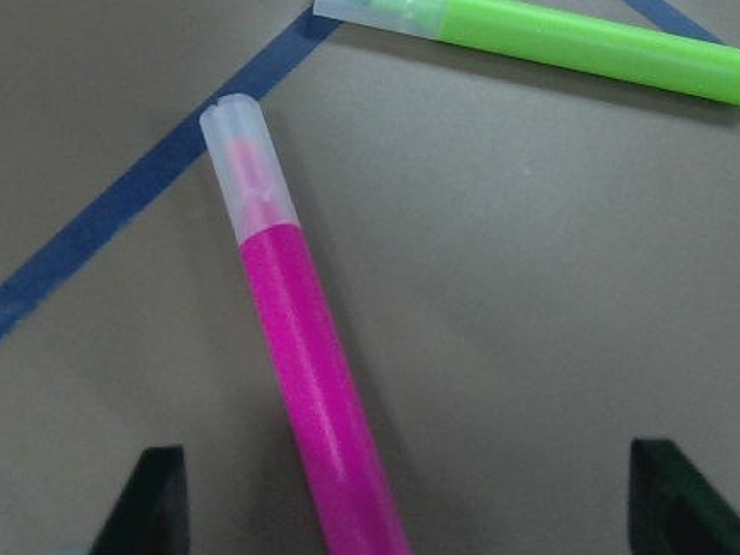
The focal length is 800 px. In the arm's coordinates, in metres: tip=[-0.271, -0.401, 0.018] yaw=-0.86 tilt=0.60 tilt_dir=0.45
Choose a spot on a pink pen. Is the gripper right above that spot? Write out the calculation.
Pink pen: pixel (316, 408)
Going straight down, the gripper lands at: (393, 475)
Gap right in the image ≈ -0.017 m
Gap up in the image ≈ 0.012 m
Image right, in the arm's axes = (cos(yaw), sin(yaw)) = (cos(-0.86), sin(-0.86)) = (0.652, -0.758)
Image up, in the arm's axes = (-sin(yaw), cos(yaw)) = (0.758, 0.652)
Move = gap right · image right + gap up · image up = -0.017 · (0.652, -0.758) + 0.012 · (0.758, 0.652) = (-0.002, 0.021) m
Target = tip + move = (-0.271, -0.401) + (-0.002, 0.021) = (-0.273, -0.380) m
Length of the move = √((-0.002)² + 0.021²) = 0.021 m
Lined up (within 0.02 m)? 0.021 ≥ 0.02, so no
